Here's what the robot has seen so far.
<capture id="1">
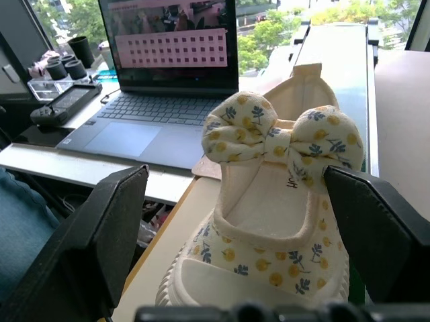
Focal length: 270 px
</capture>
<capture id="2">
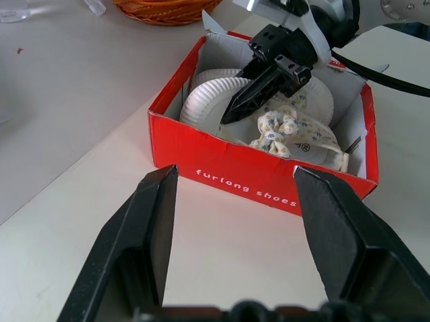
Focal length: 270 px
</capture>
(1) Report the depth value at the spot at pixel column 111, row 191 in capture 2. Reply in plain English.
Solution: From the look of it, the spot at pixel column 111, row 191 in capture 2 is 24.4 cm from the camera.
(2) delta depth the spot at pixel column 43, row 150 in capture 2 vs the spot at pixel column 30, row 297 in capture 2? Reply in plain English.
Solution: Taking the spot at pixel column 30, row 297 in capture 2 as the reference, the spot at pixel column 43, row 150 in capture 2 is farther away by 8.0 cm.
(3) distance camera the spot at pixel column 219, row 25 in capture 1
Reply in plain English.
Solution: Seen from the camera, the spot at pixel column 219, row 25 in capture 1 lies at a depth of 52.5 cm.
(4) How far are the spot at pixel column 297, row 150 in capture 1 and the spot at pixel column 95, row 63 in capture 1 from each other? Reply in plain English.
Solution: The 3D distance between the spot at pixel column 297, row 150 in capture 1 and the spot at pixel column 95, row 63 in capture 1 comes to 98.4 cm.
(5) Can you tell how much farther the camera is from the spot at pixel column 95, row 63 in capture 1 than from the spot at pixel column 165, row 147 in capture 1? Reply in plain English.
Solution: From the viewpoint, the spot at pixel column 95, row 63 in capture 1 is farther than the spot at pixel column 165, row 147 in capture 1 by approximately 43.6 cm.
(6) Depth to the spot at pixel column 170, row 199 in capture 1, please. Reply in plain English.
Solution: The scene depth at the spot at pixel column 170, row 199 in capture 1 is 39.8 cm.
